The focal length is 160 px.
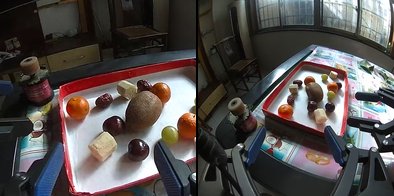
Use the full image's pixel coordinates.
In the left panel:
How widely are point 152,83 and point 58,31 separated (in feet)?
6.122

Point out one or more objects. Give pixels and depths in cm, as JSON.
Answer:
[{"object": "brown kiwi", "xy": [143, 111], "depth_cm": 20.4}, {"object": "red-rimmed tray", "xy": [129, 72], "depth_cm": 30.6}, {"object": "spool-shaped cap", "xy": [30, 66], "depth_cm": 25.3}]

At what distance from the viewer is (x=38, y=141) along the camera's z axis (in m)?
0.231

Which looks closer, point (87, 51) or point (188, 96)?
point (188, 96)

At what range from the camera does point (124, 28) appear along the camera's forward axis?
149.8 cm

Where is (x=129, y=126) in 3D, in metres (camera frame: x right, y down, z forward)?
(0.045, 0.041, 0.229)

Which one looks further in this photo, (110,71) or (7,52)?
(7,52)

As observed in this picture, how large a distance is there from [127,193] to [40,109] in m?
0.210

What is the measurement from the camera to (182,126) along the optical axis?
7.47 inches

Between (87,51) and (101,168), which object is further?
(87,51)

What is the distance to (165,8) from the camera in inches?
60.79

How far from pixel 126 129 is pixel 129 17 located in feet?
5.158

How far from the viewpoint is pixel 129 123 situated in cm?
21.1

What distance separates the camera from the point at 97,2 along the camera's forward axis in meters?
1.629

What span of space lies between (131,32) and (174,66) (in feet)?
3.891

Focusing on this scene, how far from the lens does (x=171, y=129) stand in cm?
19.0

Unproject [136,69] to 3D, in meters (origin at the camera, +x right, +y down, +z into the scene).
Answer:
(0.074, -0.054, 0.307)

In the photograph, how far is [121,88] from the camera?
0.888 feet
